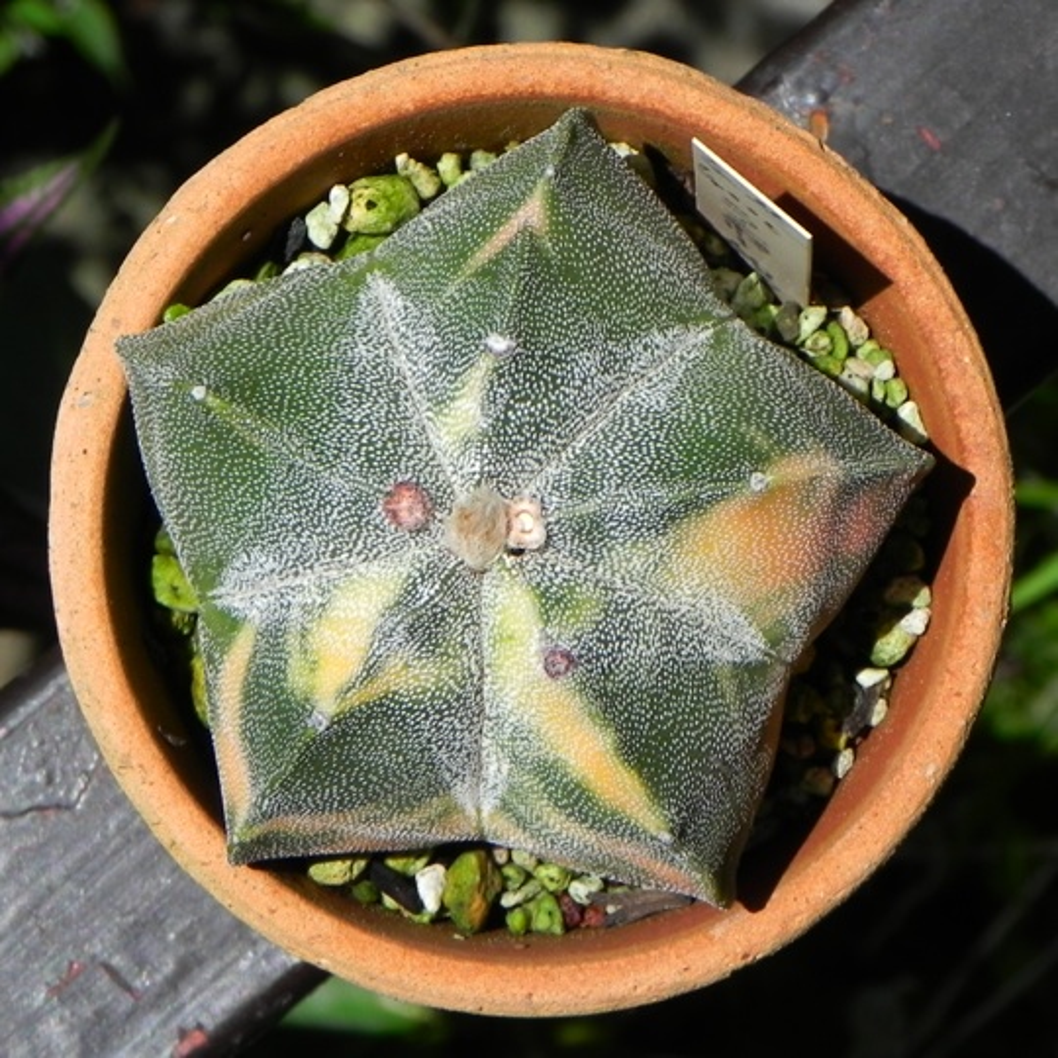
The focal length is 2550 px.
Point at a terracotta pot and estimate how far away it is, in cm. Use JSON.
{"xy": [422, 132], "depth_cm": 32.0}
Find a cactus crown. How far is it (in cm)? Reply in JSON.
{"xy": [508, 529], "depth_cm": 26.3}
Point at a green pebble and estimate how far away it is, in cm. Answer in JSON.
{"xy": [471, 890], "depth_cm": 31.8}
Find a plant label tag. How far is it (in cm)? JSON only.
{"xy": [753, 226], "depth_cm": 30.8}
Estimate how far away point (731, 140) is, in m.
0.314
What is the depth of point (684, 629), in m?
0.274
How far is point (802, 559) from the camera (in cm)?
28.1
